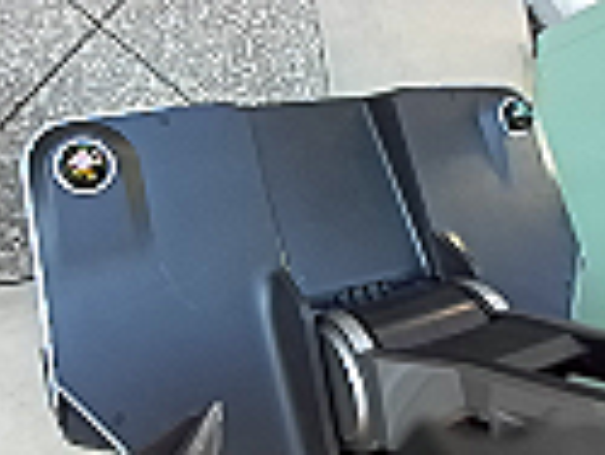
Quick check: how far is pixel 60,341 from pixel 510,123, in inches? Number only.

23.9

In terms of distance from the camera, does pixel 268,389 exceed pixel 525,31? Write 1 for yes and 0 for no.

0

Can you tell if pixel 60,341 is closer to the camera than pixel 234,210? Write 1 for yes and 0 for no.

1

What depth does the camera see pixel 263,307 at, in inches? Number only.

17.4

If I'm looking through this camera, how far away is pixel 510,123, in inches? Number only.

24.4

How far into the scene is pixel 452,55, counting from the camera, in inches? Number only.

39.0

